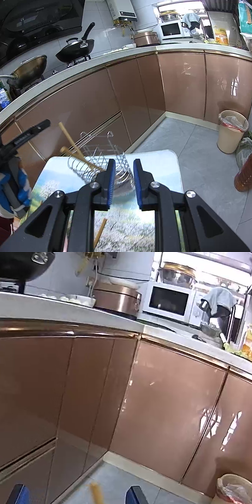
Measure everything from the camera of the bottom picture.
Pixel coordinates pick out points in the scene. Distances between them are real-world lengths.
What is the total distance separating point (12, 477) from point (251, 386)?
3.325 feet

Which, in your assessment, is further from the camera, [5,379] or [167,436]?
[167,436]

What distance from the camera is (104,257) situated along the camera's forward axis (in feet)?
5.33

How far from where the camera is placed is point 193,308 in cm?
149.1

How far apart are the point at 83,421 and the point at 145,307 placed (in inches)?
42.77

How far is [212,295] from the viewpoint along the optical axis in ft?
4.15

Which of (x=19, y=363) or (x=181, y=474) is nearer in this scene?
(x=19, y=363)

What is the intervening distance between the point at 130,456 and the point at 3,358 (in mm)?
1016

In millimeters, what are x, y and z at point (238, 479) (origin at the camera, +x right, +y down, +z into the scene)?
(582, 456, 1013)

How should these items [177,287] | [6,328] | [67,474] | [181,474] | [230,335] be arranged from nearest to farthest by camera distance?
[6,328]
[67,474]
[181,474]
[230,335]
[177,287]

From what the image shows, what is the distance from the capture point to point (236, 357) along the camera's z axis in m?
1.00

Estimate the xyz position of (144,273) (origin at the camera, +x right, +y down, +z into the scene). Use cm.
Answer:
(15.9, -75.4, 162.0)

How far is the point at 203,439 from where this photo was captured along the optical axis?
43.45 inches

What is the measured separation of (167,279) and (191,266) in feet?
0.80

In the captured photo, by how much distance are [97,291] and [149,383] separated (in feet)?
2.35

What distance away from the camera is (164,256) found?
1659mm

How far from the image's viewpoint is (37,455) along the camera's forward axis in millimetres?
591

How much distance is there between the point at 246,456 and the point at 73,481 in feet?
2.76

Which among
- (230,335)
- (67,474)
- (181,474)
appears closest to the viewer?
(67,474)

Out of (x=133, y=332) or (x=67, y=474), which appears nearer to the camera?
(x=67, y=474)

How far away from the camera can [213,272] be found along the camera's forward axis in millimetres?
1588

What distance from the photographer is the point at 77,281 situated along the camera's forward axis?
57.74 inches

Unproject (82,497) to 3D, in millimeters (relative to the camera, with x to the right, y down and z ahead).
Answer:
(-187, 542, 984)
